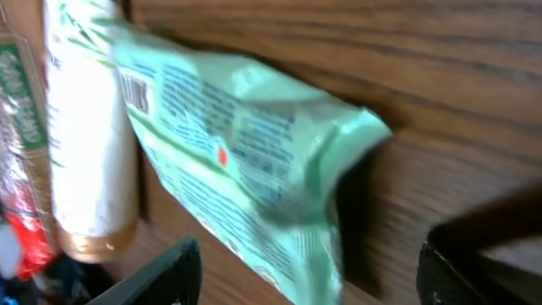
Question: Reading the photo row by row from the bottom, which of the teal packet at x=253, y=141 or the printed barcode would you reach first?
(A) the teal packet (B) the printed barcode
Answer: (A) the teal packet

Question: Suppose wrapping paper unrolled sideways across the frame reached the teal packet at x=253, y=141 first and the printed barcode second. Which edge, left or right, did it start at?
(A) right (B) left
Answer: (A) right

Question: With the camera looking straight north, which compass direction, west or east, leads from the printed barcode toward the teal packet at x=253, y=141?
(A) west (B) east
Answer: (B) east

